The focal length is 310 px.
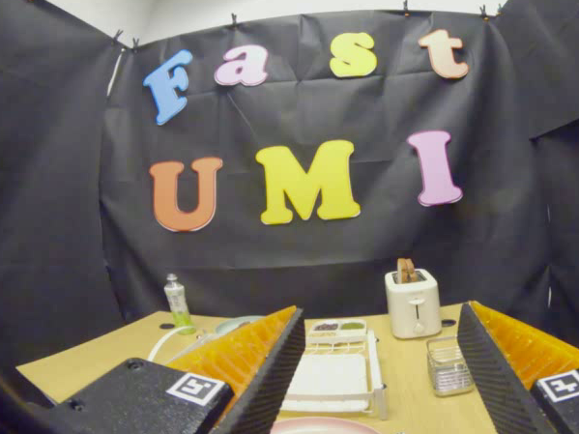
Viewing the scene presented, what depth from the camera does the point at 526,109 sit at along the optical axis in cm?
88.4

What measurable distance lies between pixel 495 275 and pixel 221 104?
4.150 feet

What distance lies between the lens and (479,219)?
95.3 centimetres

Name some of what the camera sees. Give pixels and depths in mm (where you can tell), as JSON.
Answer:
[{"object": "clear basket", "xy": [448, 366]}, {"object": "white dish rack", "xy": [335, 379], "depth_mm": 519}, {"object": "toaster", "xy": [413, 303], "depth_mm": 666}]

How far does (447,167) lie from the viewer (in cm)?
97.9

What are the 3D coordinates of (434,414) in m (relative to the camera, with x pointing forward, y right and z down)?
(0.348, 0.184, 0.361)

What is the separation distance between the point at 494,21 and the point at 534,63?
1.389ft

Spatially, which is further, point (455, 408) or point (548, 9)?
point (548, 9)

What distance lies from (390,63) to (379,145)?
41.5 centimetres

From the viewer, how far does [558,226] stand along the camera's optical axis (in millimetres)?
793

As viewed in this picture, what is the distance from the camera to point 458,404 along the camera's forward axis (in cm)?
35.5

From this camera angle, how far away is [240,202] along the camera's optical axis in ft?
3.620

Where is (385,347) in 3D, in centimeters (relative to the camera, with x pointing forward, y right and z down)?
(66.3, 20.3, 36.5)

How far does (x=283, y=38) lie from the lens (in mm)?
1111

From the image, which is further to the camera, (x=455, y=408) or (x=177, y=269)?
(x=177, y=269)

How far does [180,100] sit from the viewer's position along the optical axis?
1156mm

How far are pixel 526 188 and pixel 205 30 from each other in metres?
1.591
